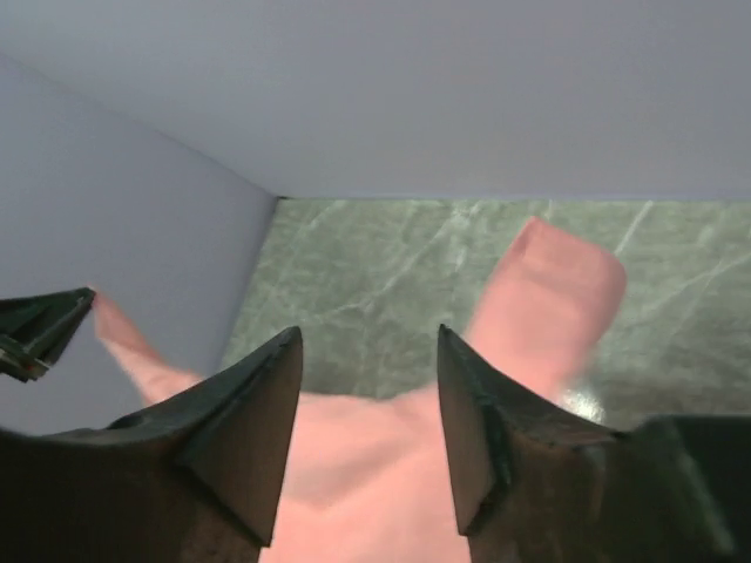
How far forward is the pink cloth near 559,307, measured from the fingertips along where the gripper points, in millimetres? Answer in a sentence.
The pink cloth near 559,307 lies ahead of the gripper tips, along the gripper axis, by 174 mm.
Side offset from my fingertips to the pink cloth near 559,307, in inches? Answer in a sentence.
The side offset from the fingertips to the pink cloth near 559,307 works out to 6.5 in right.
